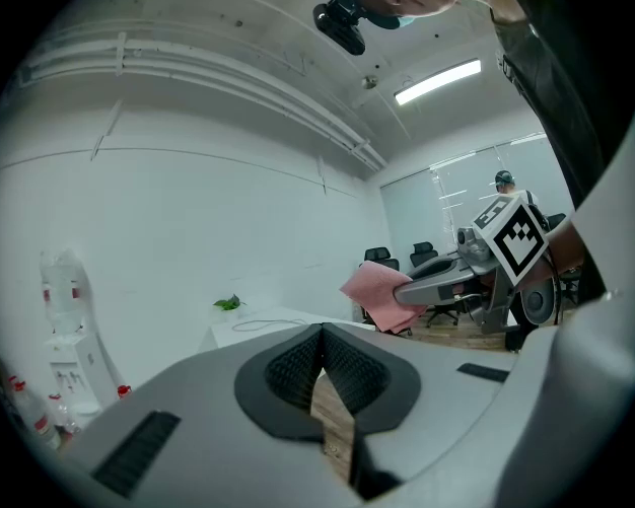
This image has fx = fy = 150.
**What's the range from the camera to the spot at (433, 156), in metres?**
2.166 metres.

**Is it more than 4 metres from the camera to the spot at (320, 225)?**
No.

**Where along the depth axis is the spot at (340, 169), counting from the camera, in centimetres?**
257.5 centimetres.

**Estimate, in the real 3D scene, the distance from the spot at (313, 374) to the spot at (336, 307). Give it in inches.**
76.7 inches.

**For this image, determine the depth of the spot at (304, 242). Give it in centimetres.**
172.6 centimetres.

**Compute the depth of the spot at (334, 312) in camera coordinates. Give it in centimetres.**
187.3 centimetres.

